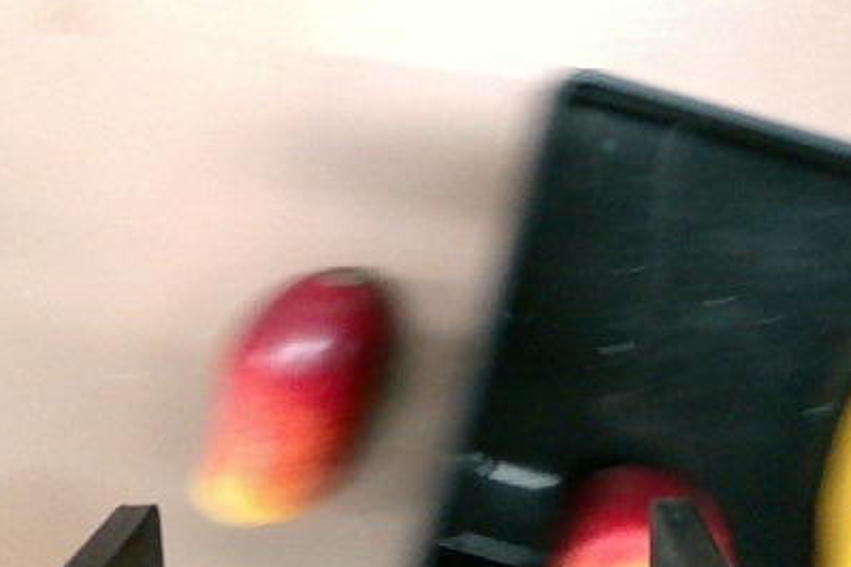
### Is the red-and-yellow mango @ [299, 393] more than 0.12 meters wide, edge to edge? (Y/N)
N

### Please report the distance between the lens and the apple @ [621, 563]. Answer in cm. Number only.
32.2

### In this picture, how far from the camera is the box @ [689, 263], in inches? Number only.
14.1

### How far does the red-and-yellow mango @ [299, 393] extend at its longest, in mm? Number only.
120

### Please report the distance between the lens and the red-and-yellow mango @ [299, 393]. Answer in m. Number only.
0.325

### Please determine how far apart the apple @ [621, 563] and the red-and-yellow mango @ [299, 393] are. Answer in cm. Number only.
14.3

